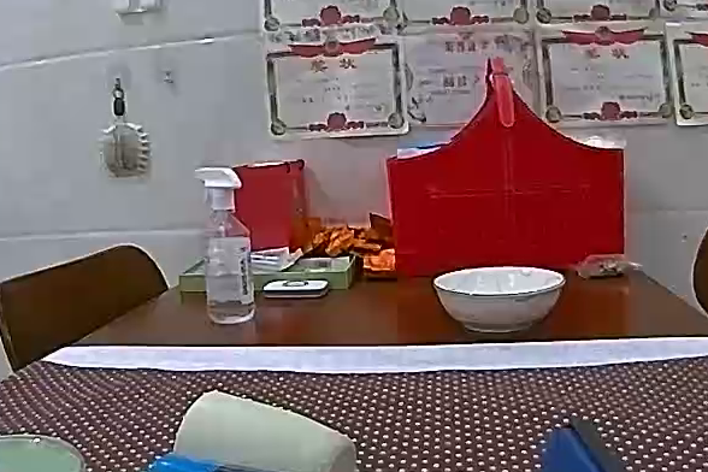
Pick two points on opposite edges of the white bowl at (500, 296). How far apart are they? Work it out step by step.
Actual size ≈ 14.8 cm
Edges: (438, 301), (558, 301)
Size in the image = 558 − 438 = 120 px
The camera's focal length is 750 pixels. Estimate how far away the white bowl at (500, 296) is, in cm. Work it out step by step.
Depth = focal length × actual size ÷ size in the image = 750 × 14.8 ÷ 120 = 92.5 cm
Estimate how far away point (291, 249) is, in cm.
136.7
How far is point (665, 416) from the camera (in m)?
0.56
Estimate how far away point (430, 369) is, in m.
0.75
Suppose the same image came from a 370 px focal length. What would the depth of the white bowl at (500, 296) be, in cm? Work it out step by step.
Depth = focal length × actual size ÷ size in the image = 370 × 14.8 ÷ 120 = 45.6 cm
